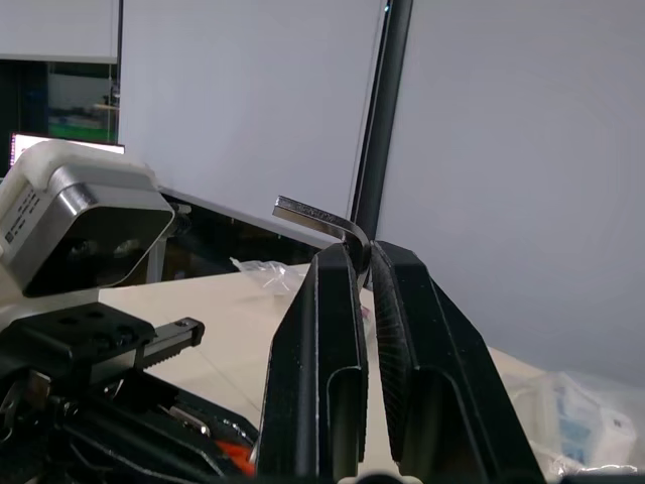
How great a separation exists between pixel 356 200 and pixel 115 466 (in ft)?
3.006

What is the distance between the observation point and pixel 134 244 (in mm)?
141

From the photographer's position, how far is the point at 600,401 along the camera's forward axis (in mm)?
417

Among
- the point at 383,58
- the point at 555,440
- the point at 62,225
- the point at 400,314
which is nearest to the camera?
the point at 400,314

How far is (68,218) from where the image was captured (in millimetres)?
113

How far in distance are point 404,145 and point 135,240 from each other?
852 millimetres

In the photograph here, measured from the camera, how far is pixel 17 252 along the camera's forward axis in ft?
0.392

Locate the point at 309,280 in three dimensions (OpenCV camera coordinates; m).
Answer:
(-0.001, 0.008, 0.078)

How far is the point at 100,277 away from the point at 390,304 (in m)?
0.114

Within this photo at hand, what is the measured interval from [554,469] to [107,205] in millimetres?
417

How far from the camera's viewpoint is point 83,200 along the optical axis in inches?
4.45

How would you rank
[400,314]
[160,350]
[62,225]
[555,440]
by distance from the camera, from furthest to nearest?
[555,440]
[160,350]
[62,225]
[400,314]

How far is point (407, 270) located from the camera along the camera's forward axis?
0.078m

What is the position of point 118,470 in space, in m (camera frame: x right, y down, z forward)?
(-0.056, 0.066, 0.112)

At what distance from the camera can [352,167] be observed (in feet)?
3.238

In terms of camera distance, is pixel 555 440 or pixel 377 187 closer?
pixel 555 440

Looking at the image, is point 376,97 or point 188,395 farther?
point 376,97

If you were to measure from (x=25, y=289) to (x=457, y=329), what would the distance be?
127 mm

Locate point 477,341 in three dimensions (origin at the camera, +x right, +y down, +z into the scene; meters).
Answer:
(0.027, 0.017, 0.066)

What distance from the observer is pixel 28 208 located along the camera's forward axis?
0.116 meters

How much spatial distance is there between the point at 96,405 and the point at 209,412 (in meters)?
0.040

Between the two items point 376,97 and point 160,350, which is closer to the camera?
point 160,350

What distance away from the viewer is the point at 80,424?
11.9 cm
